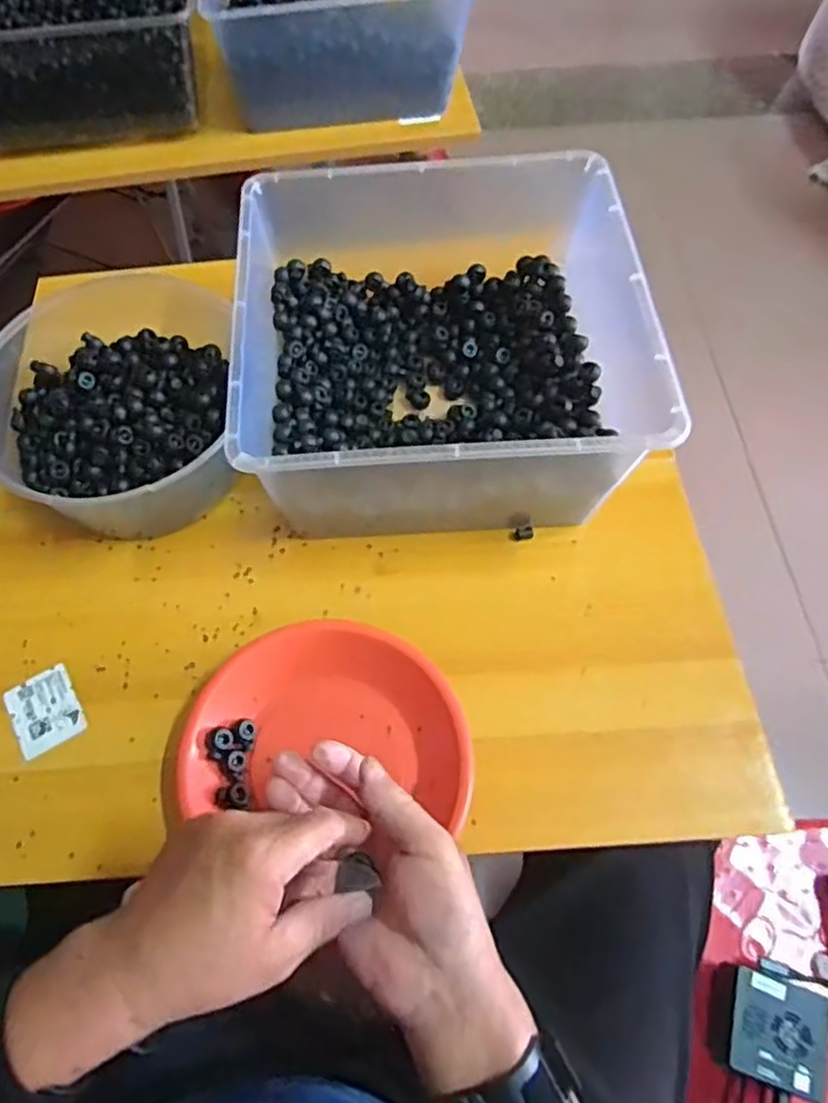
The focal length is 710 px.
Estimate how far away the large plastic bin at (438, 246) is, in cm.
59.2
